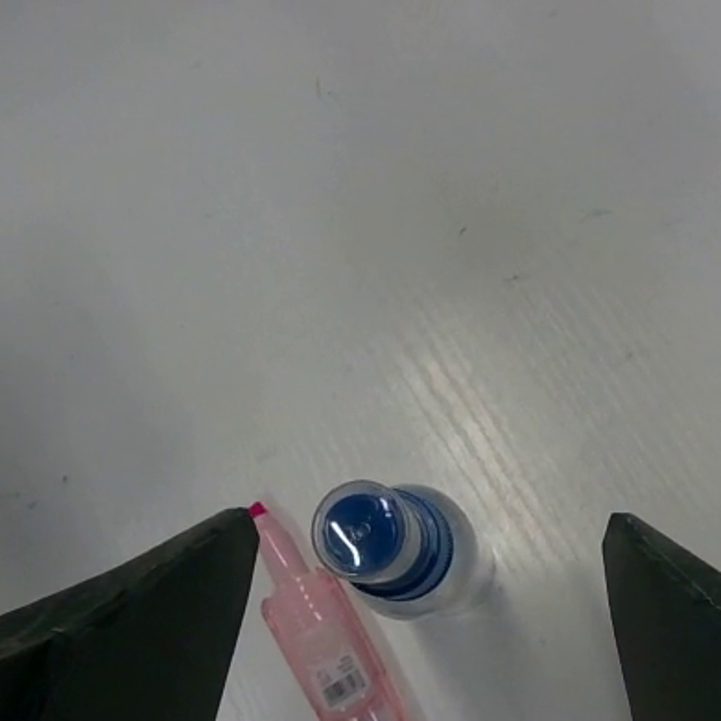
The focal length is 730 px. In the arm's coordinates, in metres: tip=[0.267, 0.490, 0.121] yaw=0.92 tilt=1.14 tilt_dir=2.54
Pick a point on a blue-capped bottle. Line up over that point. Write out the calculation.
Blue-capped bottle: pixel (397, 543)
Where the gripper would land: (424, 530)
Offset right in the image ≈ 0.000 m
Offset up in the image ≈ -0.006 m
Image right, in the arm's axes = (cos(yaw), sin(yaw)) = (cos(0.92), sin(0.92)) = (0.606, 0.796)
Image up, in the arm's axes = (-sin(yaw), cos(yaw)) = (-0.796, 0.606)
Move = offset right × image right + offset up × image up = 0.000 × (0.606, 0.796) + (-0.006) × (-0.796, 0.606) = (0.005, -0.004) m
New position = tip + move = (0.267, 0.490) + (0.005, -0.004) = (0.272, 0.486) m
Length of the move = √(0.005² + (-0.004)²) = 0.006 m
Lined up before the move (within 0.02 m)? 0.006 < 0.02, so yes
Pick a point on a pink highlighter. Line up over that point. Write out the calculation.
Pink highlighter: pixel (312, 618)
Where the gripper would land: (424, 530)
Offset right in the image ≈ -0.051 m
Offset up in the image ≈ -0.016 m
Image right, in the arm's axes = (cos(yaw), sin(yaw)) = (cos(0.92), sin(0.92)) = (0.606, 0.796)
Image up, in the arm's axes = (-sin(yaw), cos(yaw)) = (-0.796, 0.606)
Move = offset right × image right + offset up × image up = -0.051 × (0.606, 0.796) + (-0.016) × (-0.796, 0.606) = (-0.018, -0.050) m
New position = tip + move = (0.267, 0.490) + (-0.018, -0.050) = (0.249, 0.440) m
Length of the move = √((-0.018)² + (-0.050)²) = 0.053 m
Lined up before the move (within 0.02 m)? 0.053 ≥ 0.02, so no
